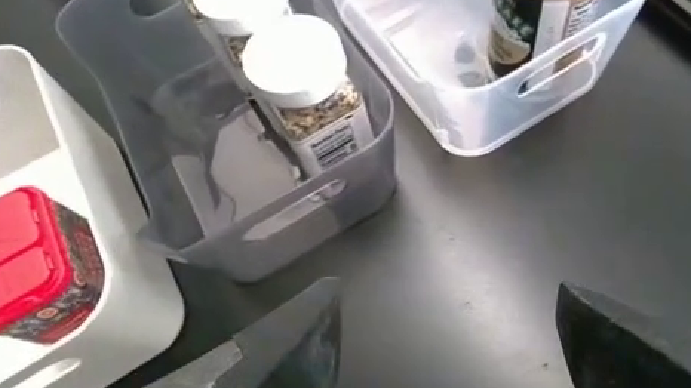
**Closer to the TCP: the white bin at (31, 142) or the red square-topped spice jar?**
The red square-topped spice jar.

